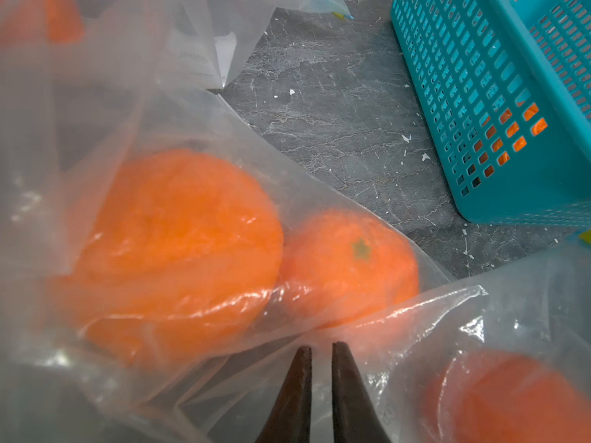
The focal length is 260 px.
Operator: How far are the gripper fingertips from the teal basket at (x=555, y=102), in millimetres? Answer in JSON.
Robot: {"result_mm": 157}
